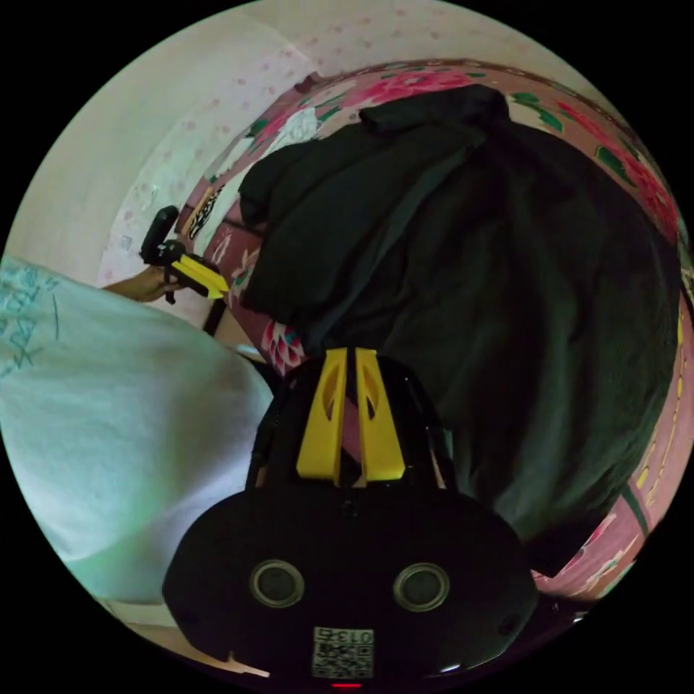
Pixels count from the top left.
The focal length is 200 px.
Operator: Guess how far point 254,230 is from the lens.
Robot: ~43.8 centimetres
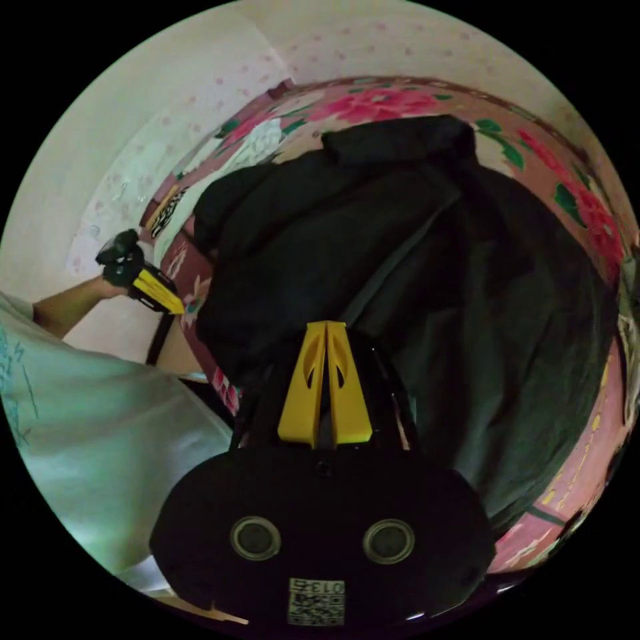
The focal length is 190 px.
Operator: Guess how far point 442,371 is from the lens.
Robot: ~18.5 centimetres
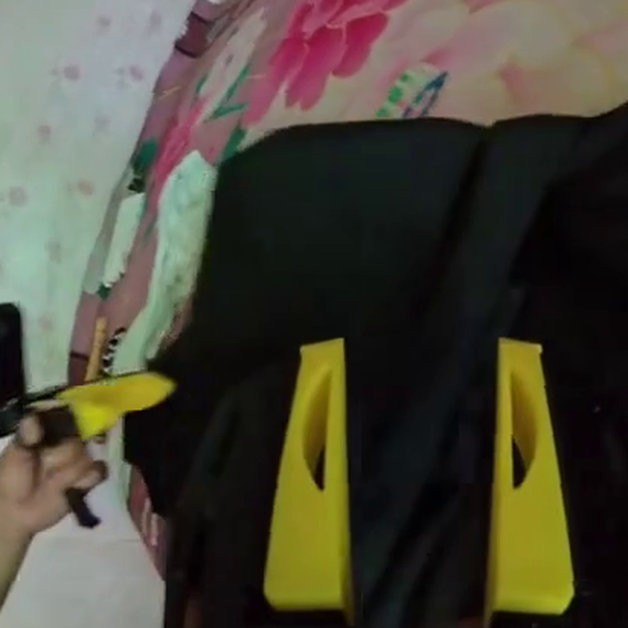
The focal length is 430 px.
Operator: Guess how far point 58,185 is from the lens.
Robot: ~157.0 centimetres
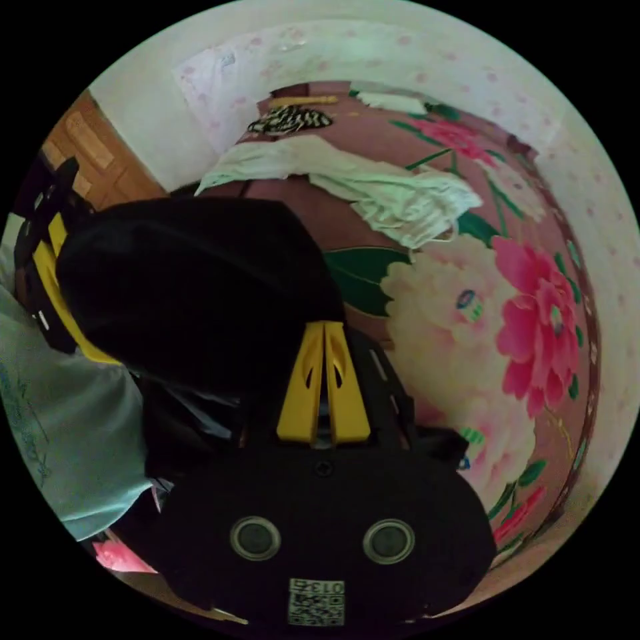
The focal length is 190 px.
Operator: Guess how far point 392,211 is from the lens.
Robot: ~34.7 centimetres
